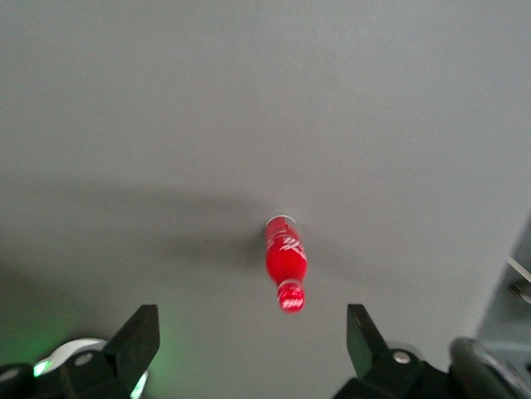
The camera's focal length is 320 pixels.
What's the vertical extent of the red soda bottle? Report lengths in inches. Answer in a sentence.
It stands 8.1 inches high.
